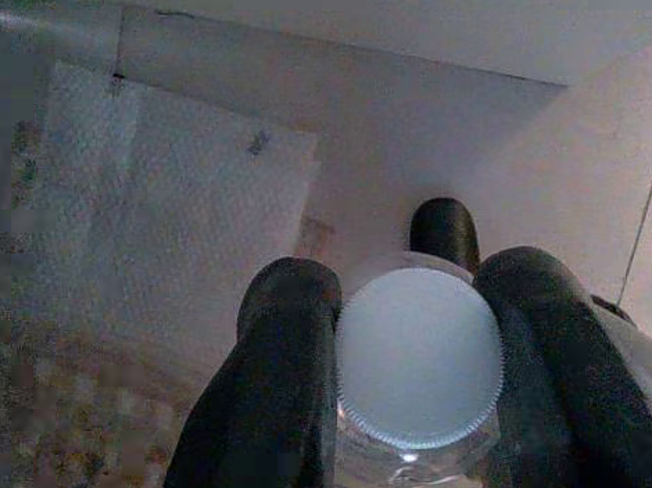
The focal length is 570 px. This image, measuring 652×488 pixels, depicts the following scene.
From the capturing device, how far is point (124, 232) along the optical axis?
64.9cm

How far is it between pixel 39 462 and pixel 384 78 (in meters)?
0.620

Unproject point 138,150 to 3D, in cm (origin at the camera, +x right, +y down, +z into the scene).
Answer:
(-20.2, -10.1, 63.5)

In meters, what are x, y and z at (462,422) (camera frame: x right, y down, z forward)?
(0.020, 0.026, 0.080)

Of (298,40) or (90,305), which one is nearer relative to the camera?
(298,40)

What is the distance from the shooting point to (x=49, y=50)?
2.111ft

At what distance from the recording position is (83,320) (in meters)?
0.678

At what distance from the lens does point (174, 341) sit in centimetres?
66.1

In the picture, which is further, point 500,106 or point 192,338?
point 192,338

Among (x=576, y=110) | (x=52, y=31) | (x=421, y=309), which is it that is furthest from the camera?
(x=52, y=31)

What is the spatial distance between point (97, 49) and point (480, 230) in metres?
0.454

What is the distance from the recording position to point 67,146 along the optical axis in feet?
2.132

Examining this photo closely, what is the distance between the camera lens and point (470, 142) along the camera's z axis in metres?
0.582

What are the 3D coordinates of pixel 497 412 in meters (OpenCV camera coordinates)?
(0.026, 0.026, 0.084)

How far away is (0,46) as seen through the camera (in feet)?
2.150

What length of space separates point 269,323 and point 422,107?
0.534 meters

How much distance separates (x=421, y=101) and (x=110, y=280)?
398mm

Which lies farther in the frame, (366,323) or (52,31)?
(52,31)

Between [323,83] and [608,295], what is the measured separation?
1.230ft

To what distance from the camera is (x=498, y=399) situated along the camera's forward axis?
8.4 cm

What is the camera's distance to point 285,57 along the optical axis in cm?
59.7

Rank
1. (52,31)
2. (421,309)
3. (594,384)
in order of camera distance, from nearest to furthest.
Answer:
(594,384)
(421,309)
(52,31)

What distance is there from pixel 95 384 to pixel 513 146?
550 millimetres
